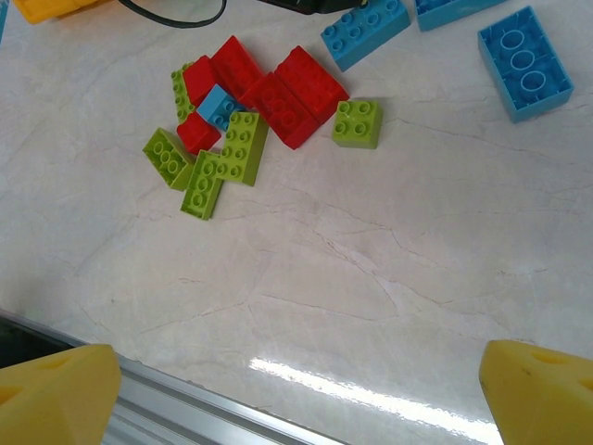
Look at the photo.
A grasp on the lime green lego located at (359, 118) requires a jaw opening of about 3.5 cm.
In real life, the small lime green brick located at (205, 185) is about 6.3 cm long.
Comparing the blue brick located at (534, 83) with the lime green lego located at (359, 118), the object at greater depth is the lime green lego.
